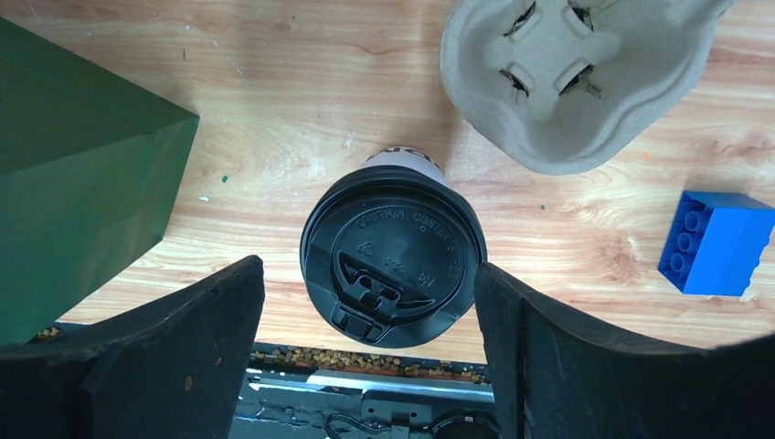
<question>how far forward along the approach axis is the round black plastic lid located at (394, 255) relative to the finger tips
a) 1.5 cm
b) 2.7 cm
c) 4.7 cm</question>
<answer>a</answer>
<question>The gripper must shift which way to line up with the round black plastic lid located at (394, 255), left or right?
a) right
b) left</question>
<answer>a</answer>
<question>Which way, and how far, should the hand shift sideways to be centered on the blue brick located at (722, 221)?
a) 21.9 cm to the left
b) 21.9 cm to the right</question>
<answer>b</answer>
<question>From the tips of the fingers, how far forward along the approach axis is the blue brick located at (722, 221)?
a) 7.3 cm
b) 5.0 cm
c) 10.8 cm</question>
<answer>a</answer>
